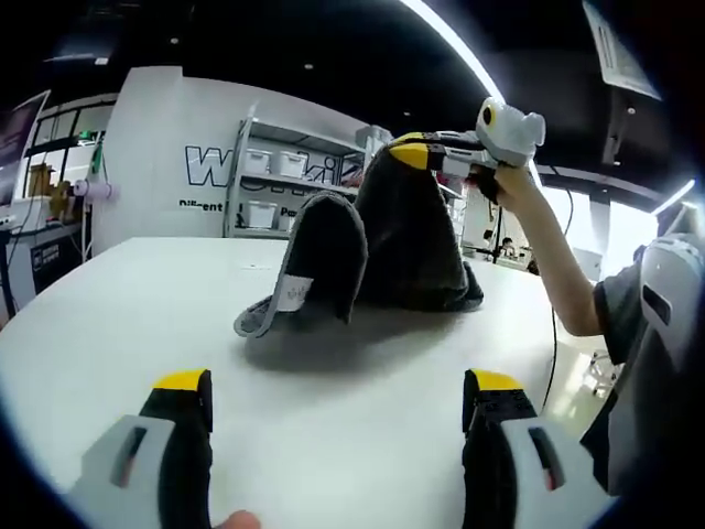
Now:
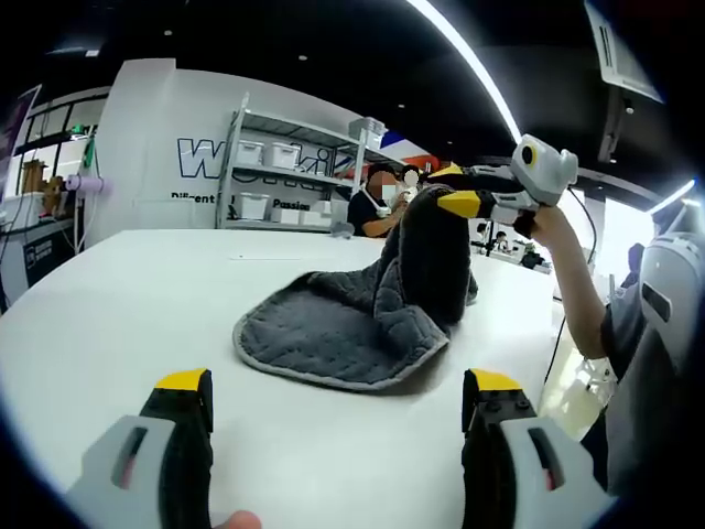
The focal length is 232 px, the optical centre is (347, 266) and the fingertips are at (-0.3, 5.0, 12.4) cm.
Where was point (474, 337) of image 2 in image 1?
[475, 341]
